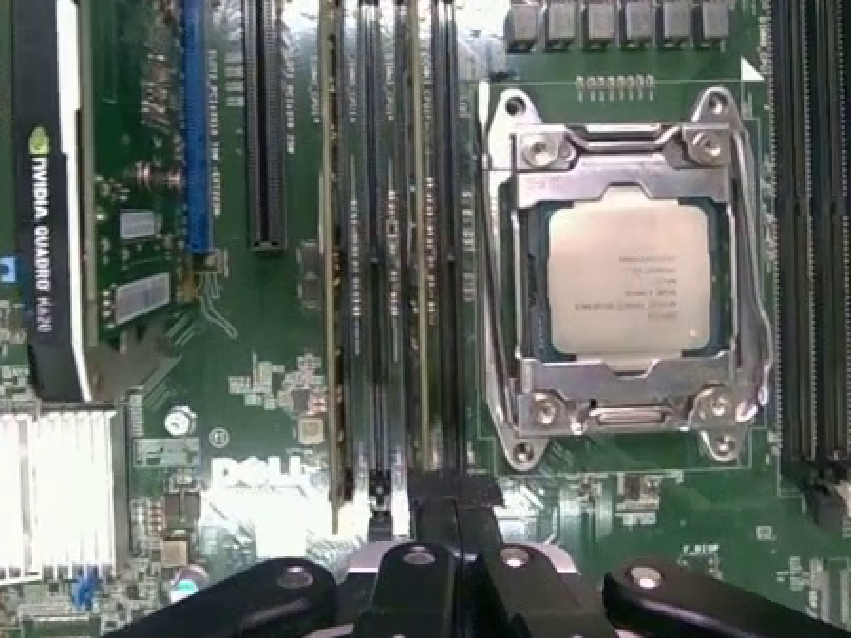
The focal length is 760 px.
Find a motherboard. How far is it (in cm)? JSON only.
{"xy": [276, 380], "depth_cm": 20.4}
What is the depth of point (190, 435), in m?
0.203
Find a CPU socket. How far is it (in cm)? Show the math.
Position in the image: (625, 274)
Opposite edges: (623, 125), (628, 431)
Size in the image = sqrt((628 - 623)^2 + (431 - 125)^2) = 306 px
Actual size ≈ 8.2 cm
Depth = focal length * actual size / size in the image = 760 * 8.2 / 306 = 20.4 cm
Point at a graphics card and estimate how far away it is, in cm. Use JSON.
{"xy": [52, 171], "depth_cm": 13.3}
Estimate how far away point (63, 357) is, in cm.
13.5
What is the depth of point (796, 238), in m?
0.204
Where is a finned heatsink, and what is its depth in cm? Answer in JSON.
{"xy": [29, 498], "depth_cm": 19.2}
